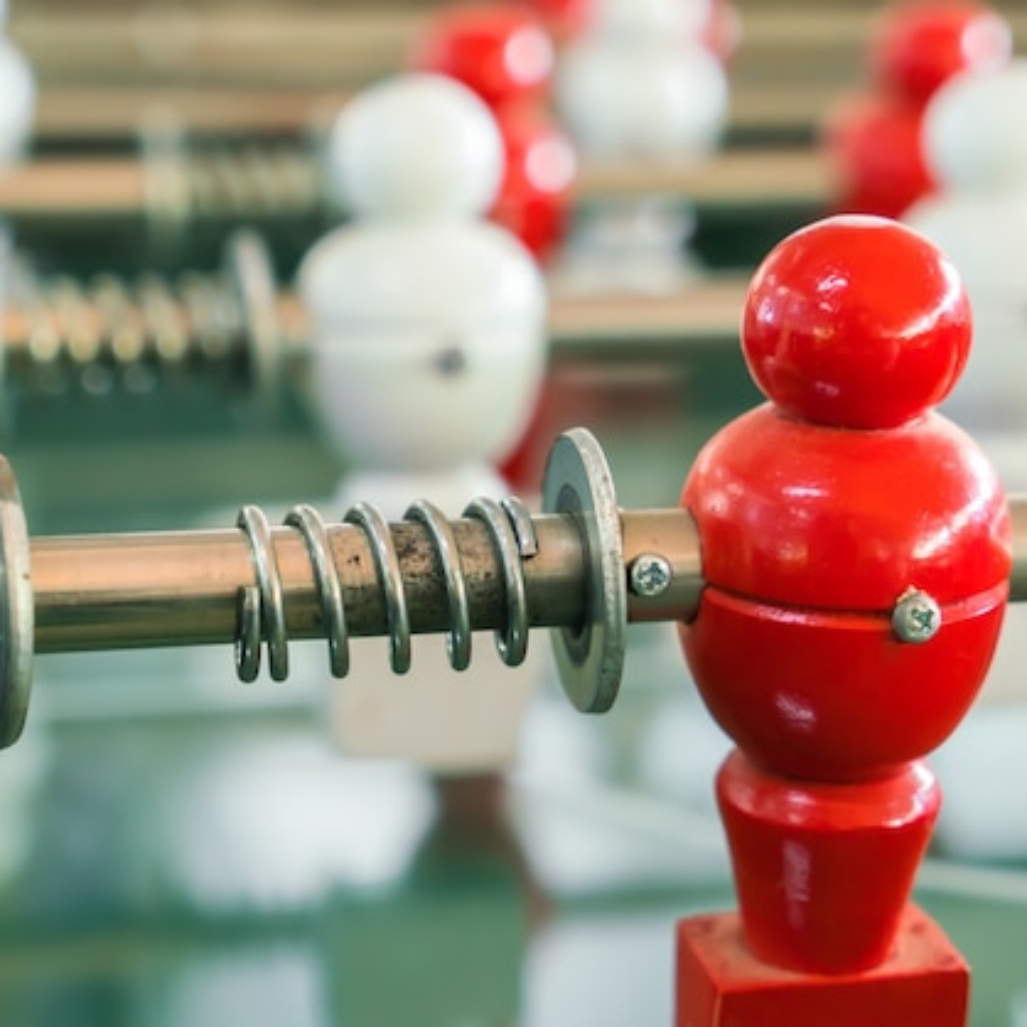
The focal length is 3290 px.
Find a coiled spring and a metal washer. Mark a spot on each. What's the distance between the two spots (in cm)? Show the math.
Coiled spring: pixel (391, 585), depth: about 42.4 cm
Metal washer: pixel (6, 598), depth: about 41.1 cm
Offset in the image plane: about 4.7 cm
Depth offset = 42.4 - 41.1 = 1.3 cm
Straight-line distance = sqrt(offset in the image plane^2 + depth offset^2) = sqrt(4.7^2 + 1.3^2) = 4.9 cm
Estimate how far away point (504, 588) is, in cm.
42.9
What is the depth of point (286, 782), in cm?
63.2
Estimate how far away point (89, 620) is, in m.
0.425
